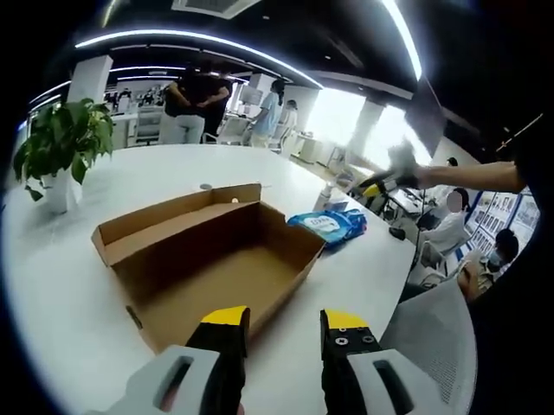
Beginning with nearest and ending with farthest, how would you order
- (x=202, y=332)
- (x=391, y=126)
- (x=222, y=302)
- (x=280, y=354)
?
1. (x=202, y=332)
2. (x=280, y=354)
3. (x=222, y=302)
4. (x=391, y=126)

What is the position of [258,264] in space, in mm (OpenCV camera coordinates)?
(-50, 76, 333)

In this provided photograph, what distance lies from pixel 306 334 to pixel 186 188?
489mm

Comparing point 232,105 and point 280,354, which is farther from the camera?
point 232,105

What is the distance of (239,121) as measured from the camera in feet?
6.807

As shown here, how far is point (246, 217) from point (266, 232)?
0.051 m

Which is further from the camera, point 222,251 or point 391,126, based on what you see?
point 391,126

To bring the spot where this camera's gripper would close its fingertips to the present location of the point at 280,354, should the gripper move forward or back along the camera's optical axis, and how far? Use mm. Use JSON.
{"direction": "forward", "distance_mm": 80}

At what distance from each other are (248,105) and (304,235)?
141.92 inches

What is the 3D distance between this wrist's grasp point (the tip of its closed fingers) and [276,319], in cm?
15.9

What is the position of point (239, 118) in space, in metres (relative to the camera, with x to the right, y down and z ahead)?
(-0.597, -1.388, 2.031)

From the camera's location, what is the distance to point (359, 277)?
394mm

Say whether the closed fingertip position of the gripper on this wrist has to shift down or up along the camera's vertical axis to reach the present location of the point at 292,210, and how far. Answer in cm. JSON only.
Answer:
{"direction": "up", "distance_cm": 9.3}

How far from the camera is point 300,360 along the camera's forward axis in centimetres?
20.4

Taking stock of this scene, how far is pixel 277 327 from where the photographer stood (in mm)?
241

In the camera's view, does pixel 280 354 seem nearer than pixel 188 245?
Yes

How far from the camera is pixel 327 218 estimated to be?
506 millimetres

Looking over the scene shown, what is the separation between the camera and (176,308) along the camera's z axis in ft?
0.674

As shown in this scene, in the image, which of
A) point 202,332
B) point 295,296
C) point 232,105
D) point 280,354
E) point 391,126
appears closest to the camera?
point 202,332

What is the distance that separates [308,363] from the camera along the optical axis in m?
0.201

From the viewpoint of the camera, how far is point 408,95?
258.9cm

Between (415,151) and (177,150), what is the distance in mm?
963

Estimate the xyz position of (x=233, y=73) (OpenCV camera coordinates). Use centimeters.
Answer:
(-177.7, -519.3, 444.2)

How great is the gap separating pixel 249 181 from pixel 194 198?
0.298 m

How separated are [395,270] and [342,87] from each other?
16.738ft

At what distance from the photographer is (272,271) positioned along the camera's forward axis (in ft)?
1.083

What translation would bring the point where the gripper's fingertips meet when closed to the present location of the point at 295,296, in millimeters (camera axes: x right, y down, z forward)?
(21, 76, 176)
